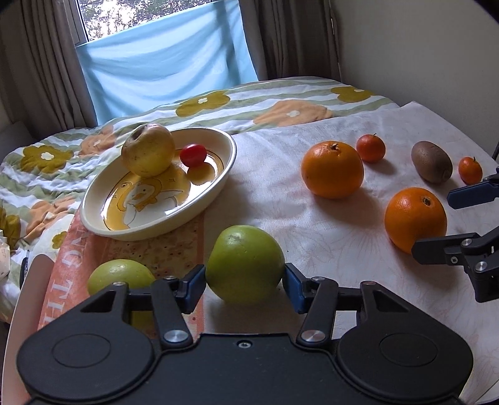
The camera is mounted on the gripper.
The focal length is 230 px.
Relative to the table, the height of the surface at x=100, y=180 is 2.7 cm.
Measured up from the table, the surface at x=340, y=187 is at 2.0 cm.
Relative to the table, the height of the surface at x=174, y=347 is 9.2 cm.
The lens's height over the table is 15.6 cm.
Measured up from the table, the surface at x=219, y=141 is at 2.5 cm.
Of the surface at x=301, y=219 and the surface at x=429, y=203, the surface at x=301, y=219 is lower.
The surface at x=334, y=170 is 3.5 cm above the table.
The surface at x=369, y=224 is 0.0 cm above the table.
